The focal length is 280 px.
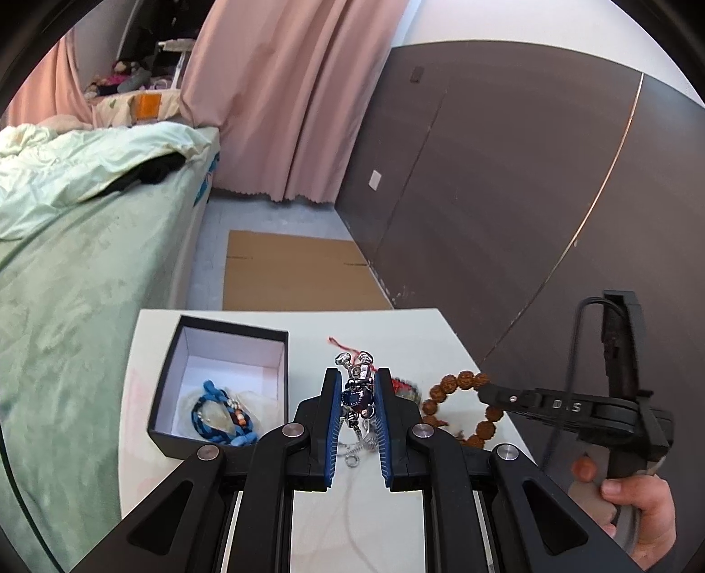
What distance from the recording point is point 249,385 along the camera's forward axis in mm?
250

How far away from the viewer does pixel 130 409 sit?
0.584ft

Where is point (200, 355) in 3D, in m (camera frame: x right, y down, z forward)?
(-0.157, 0.068, 0.251)

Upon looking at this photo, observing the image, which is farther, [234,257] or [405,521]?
[234,257]

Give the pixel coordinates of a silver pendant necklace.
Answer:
(357, 387)

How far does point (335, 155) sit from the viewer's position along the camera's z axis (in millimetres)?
1532

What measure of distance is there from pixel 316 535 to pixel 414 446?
180 mm

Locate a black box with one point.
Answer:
(218,383)

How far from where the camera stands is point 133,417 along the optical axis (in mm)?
174

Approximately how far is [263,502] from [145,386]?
0.811 ft

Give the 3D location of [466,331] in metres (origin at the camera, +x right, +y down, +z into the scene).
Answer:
(0.358, 0.138, 0.814)

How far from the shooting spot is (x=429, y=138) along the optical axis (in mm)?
1000

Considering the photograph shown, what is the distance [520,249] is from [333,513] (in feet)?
2.396

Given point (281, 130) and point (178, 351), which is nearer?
point (178, 351)

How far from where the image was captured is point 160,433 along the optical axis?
13.5 cm

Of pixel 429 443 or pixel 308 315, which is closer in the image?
pixel 429 443

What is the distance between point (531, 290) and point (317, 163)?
1.362 metres

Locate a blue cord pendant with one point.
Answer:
(219, 415)

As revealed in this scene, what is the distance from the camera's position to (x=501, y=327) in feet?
2.293

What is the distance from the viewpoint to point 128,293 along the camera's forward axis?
285 mm

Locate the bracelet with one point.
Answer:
(453,387)

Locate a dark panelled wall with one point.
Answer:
[512, 193]

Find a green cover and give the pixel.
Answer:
(59, 270)
